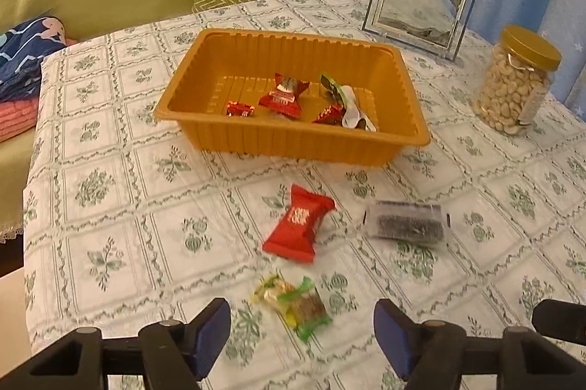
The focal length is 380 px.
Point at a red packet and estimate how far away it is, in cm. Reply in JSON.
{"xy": [298, 225], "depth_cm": 32.2}
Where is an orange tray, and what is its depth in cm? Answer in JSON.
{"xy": [205, 95], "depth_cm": 44.7}
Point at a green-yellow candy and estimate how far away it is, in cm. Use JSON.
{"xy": [294, 305], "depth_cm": 27.9}
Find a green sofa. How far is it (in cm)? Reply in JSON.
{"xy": [6, 24], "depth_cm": 93.6}
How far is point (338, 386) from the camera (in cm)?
25.9
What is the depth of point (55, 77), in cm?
48.2
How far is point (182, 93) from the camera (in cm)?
38.3
